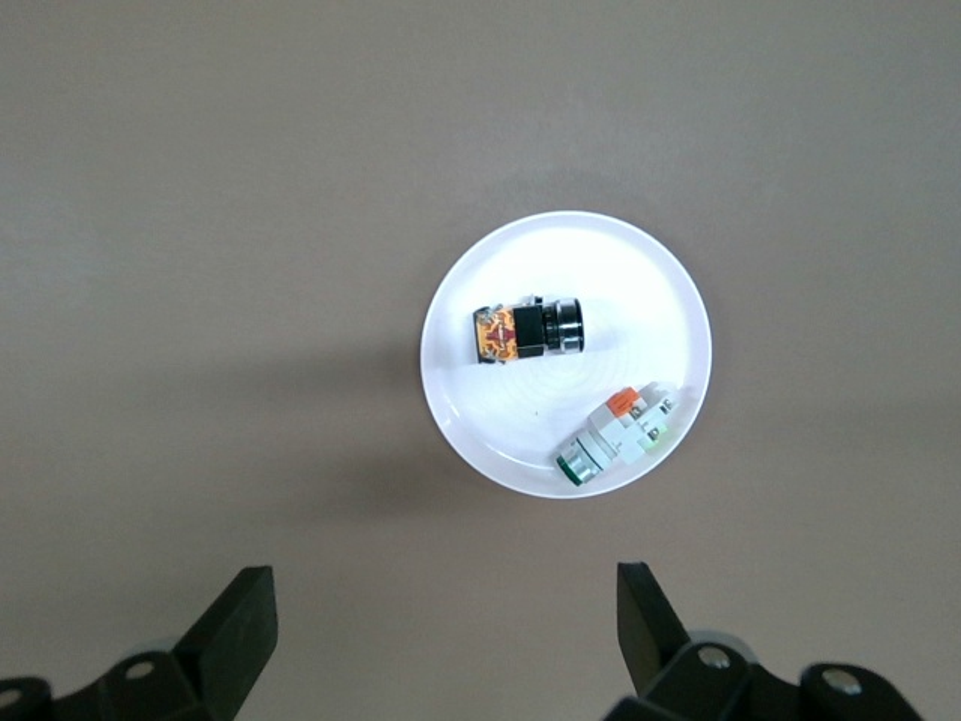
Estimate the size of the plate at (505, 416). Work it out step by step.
Real span ≈ 18.6 cm
Edges: (421, 355), (710, 355)
Span in pixels = 710 − 421 = 289 px
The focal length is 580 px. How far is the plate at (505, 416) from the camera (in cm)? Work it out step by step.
Depth = focal length × real span ÷ span in pixels = 580 × 18.6 ÷ 289 = 37.3 cm
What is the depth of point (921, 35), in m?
0.353
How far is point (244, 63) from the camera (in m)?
0.359
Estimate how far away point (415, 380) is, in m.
0.392
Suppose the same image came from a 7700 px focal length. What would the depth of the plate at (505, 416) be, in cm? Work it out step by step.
Depth = focal length × real span ÷ span in pixels = 7700 × 18.6 ÷ 289 = 495.6 cm
